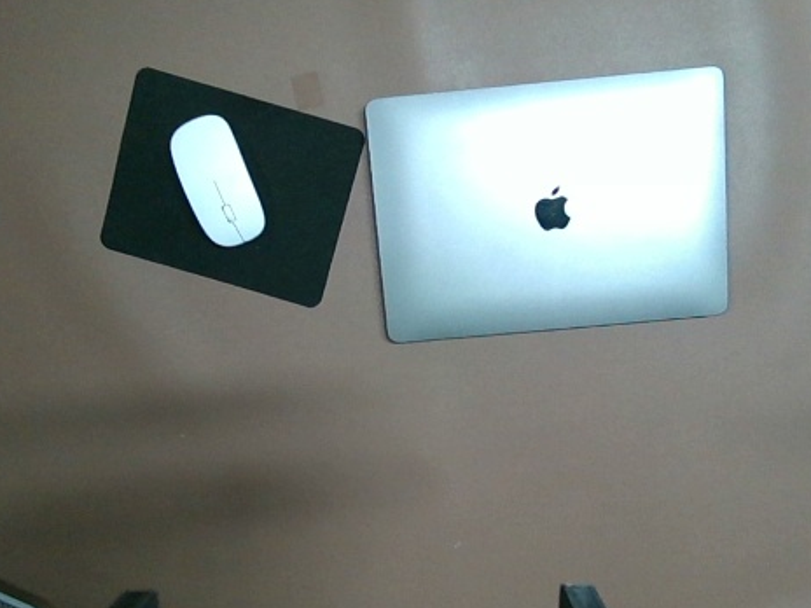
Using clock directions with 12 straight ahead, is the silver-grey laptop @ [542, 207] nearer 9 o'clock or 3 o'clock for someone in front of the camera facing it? 9 o'clock
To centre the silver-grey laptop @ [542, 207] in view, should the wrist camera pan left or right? right
